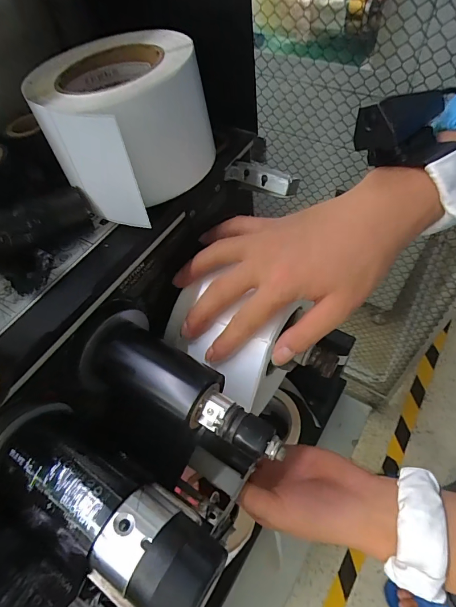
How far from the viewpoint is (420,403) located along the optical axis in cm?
116.1

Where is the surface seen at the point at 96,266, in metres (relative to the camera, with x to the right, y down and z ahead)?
(-0.101, -0.028, 0.284)

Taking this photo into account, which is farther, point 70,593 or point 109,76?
point 109,76

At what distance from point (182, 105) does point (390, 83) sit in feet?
1.19

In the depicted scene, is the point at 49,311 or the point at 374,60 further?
the point at 374,60

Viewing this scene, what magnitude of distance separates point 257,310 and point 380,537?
7.78 inches

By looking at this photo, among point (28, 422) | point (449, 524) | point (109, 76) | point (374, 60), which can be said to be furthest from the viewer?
point (374, 60)

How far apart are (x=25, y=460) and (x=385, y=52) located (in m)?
0.57

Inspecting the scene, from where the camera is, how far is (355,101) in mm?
524

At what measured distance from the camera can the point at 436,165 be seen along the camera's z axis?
244mm

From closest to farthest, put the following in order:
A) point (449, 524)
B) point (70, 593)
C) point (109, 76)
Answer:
point (70, 593) → point (449, 524) → point (109, 76)

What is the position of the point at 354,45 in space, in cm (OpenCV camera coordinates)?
(16.3, -33.3, 47.8)

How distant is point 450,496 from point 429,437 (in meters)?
0.95

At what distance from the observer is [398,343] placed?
0.89m

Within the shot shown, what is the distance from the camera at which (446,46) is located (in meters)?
0.43

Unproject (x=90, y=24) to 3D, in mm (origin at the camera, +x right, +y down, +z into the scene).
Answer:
(-116, -234, 311)

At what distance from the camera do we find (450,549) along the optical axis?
265 millimetres

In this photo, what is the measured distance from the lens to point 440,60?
1.442ft

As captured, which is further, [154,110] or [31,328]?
[31,328]

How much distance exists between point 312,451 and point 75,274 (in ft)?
0.88

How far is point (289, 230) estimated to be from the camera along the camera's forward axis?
276 mm

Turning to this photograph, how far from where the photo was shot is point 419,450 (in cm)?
108.8
